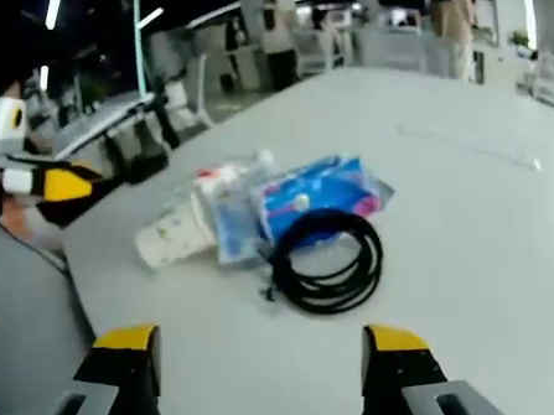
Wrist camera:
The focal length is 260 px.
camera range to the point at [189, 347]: 20.2 cm.
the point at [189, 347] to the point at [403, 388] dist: 19.6 cm.
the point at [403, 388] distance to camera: 6.1 cm.
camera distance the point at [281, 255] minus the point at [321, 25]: -221.0 cm.
